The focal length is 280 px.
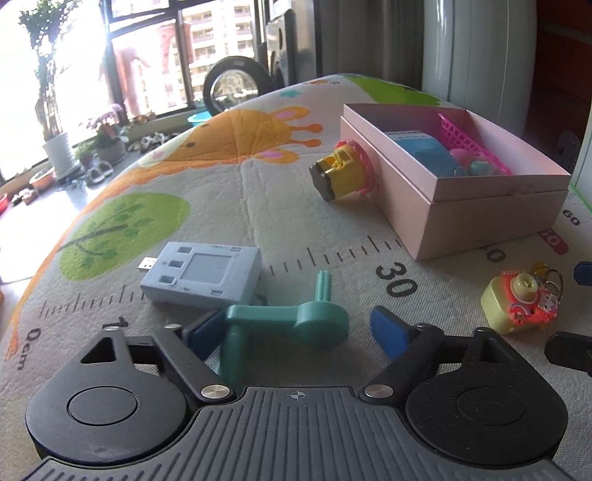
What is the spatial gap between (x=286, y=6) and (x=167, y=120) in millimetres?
1532

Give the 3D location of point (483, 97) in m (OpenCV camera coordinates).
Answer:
(0.452, -0.354, 0.493)

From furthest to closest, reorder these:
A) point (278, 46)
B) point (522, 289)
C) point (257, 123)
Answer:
point (278, 46) → point (257, 123) → point (522, 289)

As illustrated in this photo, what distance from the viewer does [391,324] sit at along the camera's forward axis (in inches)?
4.45

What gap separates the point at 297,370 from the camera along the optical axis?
0.450 ft

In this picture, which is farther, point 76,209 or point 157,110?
point 157,110

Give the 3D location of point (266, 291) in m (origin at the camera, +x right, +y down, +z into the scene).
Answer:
(-0.020, 0.031, 0.180)

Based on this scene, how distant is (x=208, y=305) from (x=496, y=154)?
35.4 centimetres

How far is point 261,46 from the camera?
1837 millimetres

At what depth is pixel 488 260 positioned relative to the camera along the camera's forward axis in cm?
18.5

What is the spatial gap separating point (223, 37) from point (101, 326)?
2.58 metres

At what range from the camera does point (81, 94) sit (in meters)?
1.63

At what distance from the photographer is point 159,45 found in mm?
1731

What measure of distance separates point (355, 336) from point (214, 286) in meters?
0.09

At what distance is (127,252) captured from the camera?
0.21 m

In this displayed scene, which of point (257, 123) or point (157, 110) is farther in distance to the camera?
point (157, 110)

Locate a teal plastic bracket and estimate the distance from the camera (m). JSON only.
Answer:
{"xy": [296, 322], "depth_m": 0.123}

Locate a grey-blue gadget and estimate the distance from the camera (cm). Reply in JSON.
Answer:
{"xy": [202, 278], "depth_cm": 16.5}

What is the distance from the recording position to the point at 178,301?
0.16 metres

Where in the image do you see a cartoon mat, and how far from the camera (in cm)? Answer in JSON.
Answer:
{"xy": [237, 207], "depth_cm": 25.6}
